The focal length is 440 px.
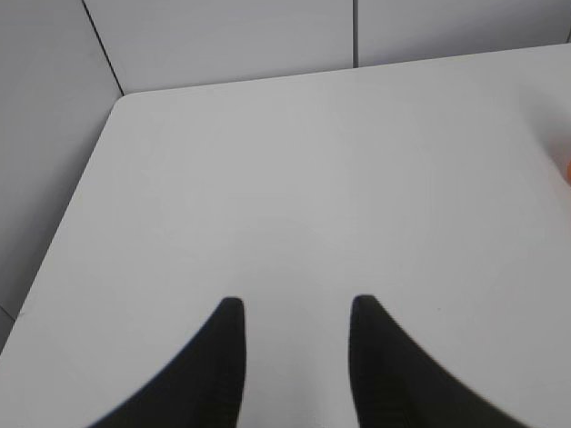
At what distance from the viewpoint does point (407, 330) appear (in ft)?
1.122

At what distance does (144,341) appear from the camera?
0.366 meters

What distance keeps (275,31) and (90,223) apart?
0.339 metres

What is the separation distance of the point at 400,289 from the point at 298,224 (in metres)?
0.116

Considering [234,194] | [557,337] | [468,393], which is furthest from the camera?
[234,194]

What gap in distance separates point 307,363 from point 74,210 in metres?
0.308

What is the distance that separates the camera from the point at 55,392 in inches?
13.49

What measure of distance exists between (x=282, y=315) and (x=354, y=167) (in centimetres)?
19.3

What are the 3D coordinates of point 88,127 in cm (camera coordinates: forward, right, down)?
(58.2, -25.5, -11.2)

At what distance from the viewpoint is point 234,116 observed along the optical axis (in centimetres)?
58.2

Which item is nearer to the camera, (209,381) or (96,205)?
(209,381)

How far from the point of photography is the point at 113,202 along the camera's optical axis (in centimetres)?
48.7

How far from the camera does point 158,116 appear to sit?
0.601 metres

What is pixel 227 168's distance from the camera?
508 millimetres

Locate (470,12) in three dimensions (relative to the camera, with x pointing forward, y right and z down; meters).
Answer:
(0.584, 0.244, -0.266)

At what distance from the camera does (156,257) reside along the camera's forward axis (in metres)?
0.426

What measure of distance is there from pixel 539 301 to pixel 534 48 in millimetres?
428

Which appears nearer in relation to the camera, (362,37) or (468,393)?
(468,393)

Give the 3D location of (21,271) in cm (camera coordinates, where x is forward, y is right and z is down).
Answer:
(46.5, -27.0, 5.8)

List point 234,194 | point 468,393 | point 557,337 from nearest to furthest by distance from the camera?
point 468,393 → point 557,337 → point 234,194

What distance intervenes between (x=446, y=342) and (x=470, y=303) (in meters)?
0.040

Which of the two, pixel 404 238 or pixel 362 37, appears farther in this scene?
pixel 362 37

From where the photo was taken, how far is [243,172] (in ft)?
1.638
